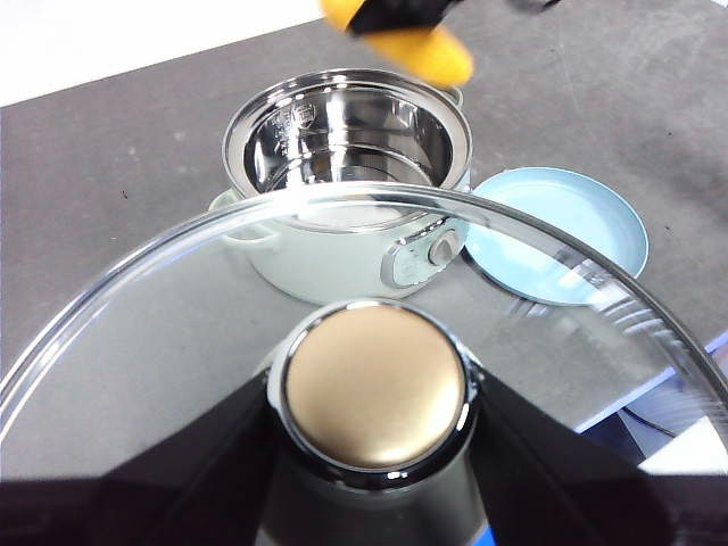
depth at the plate at pixel [586, 213]: 605 mm
closer to camera (the point at [160, 200] vs the lid at pixel [375, 393]): the lid at pixel [375, 393]
further back: the point at [479, 457] or the point at [451, 24]: the point at [451, 24]
